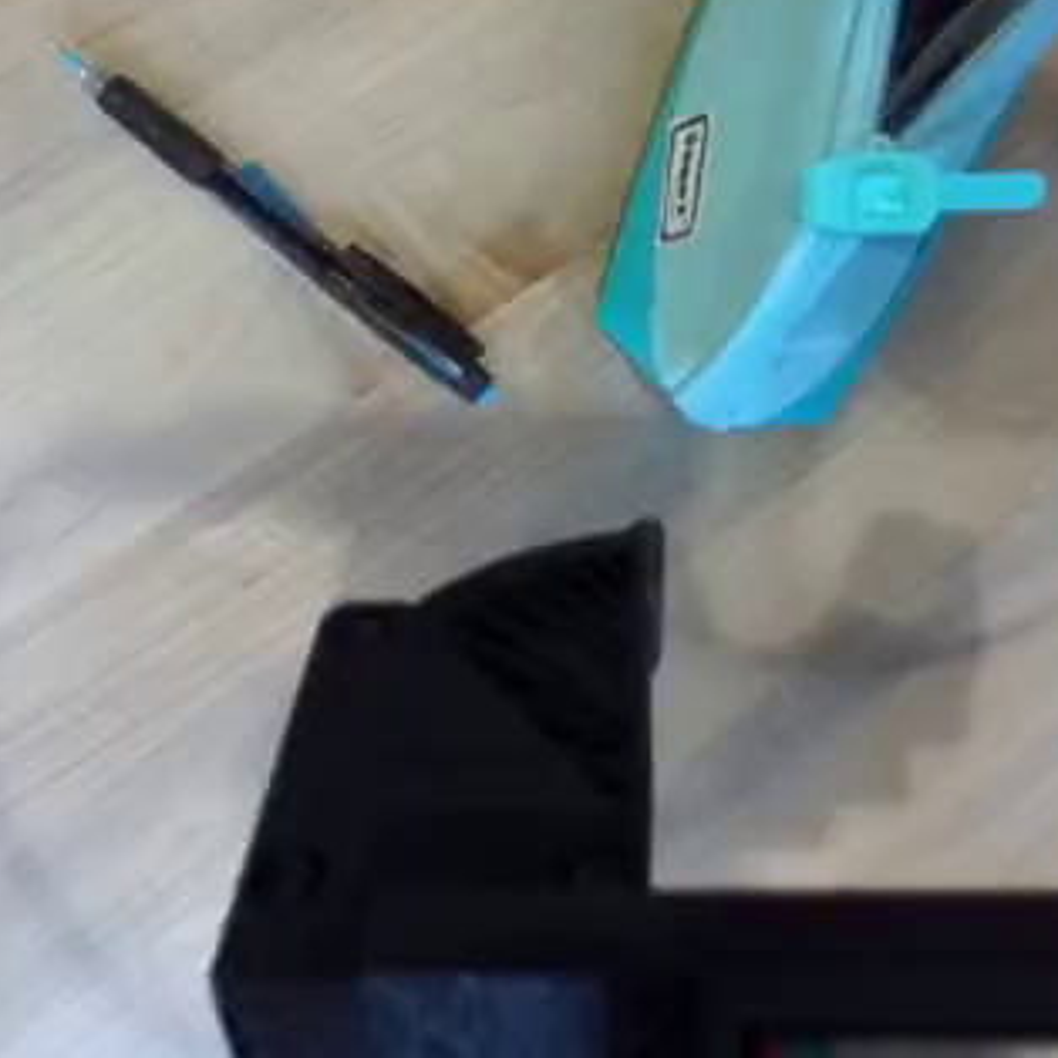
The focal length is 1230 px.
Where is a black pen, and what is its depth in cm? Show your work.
Position in the image: (288, 227)
Edges: (67, 47), (491, 386)
Size in pixels = √((491 - 67)² + (386 - 47)²) = 543 px
True size ≈ 14.6 cm
Depth = focal length · true size / size in pixels = 1230 · 14.6 / 543 = 33.1 cm
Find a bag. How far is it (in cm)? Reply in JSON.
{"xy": [850, 149], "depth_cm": 27.5}
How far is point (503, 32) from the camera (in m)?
0.359
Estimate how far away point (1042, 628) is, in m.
0.384
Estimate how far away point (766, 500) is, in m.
0.368
